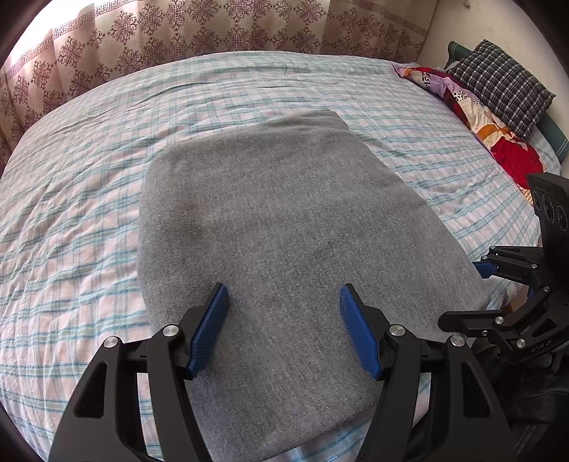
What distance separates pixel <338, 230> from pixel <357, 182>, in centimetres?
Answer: That's roughly 5.6 centimetres.
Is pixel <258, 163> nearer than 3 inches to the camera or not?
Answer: Nope
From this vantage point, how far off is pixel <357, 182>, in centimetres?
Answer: Pixel <357, 182> sits about 17.2 centimetres away.
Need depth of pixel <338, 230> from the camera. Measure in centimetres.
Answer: 14.3 centimetres.
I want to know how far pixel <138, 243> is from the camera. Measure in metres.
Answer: 0.121 metres from the camera.
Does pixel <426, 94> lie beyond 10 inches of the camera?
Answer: Yep
